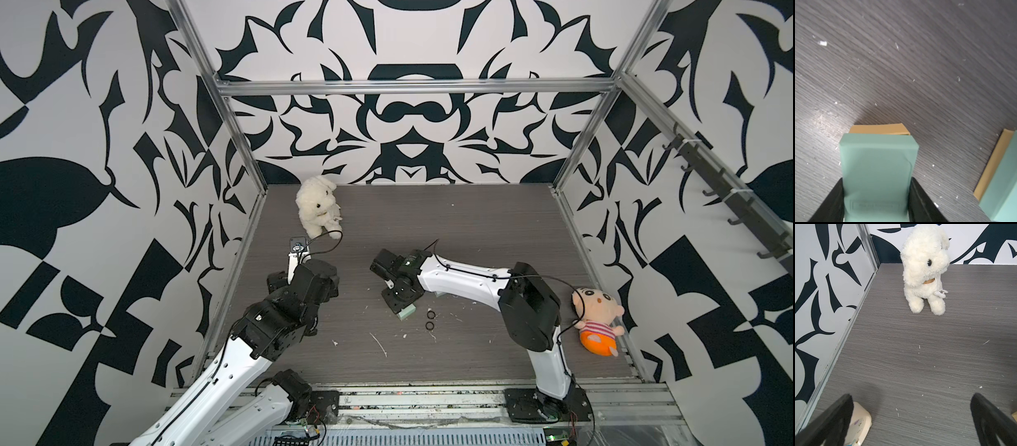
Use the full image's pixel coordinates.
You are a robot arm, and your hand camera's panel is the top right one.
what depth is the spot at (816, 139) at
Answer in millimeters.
about 107 millimeters
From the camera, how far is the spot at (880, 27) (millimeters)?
about 99 millimeters
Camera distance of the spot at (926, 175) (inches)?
about 5.5 inches
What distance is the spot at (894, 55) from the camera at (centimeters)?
about 10.6 centimeters
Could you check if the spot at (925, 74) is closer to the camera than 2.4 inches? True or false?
false
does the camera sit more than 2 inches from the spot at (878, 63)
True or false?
true
